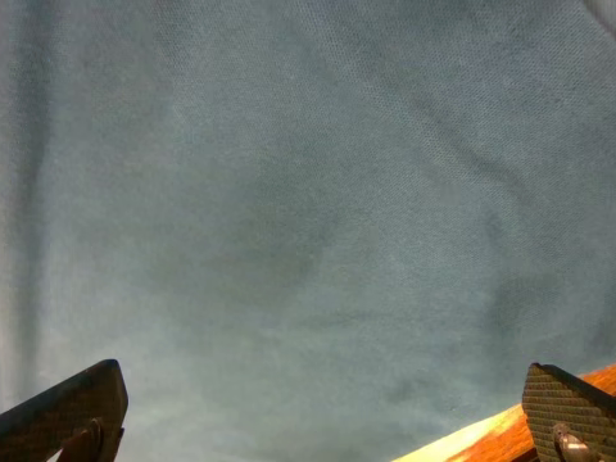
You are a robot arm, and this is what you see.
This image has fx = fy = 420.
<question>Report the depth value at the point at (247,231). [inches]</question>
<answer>8.0 inches.</answer>
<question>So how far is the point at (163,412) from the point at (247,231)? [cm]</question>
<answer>18.3 centimetres.</answer>
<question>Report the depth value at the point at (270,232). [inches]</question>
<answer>7.8 inches.</answer>
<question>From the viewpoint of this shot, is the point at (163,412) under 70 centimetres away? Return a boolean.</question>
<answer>True</answer>
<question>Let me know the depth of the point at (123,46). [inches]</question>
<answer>6.7 inches.</answer>
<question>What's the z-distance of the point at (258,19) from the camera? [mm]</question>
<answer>151 millimetres.</answer>
